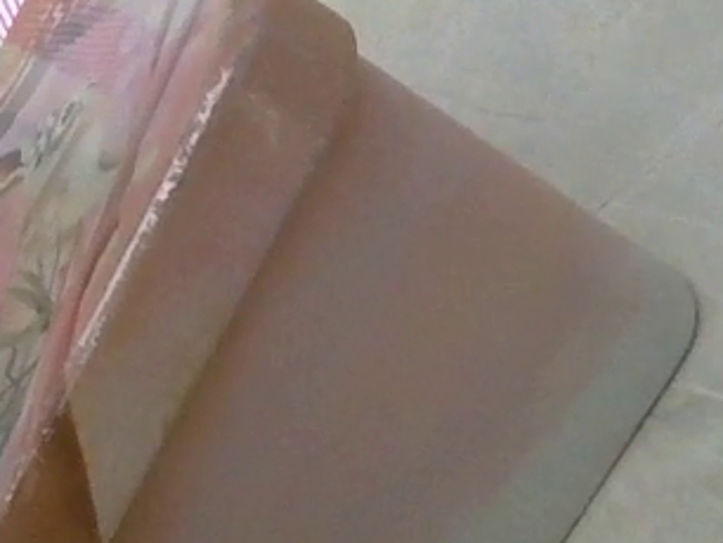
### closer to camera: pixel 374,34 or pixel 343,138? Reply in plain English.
Of pixel 374,34 and pixel 343,138, the lower depth value goes to pixel 343,138.

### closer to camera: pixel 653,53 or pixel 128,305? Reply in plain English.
Of pixel 653,53 and pixel 128,305, the lower depth value goes to pixel 128,305.

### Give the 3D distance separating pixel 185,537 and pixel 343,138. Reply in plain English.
Pixel 343,138 lies at a distance from pixel 185,537 of about 53 mm.

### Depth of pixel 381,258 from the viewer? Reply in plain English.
The depth of pixel 381,258 is 118 mm.

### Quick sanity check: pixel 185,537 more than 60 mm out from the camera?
yes

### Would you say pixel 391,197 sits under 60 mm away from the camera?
no

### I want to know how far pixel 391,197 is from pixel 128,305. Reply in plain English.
The distance separating pixel 391,197 and pixel 128,305 is roughly 35 mm.

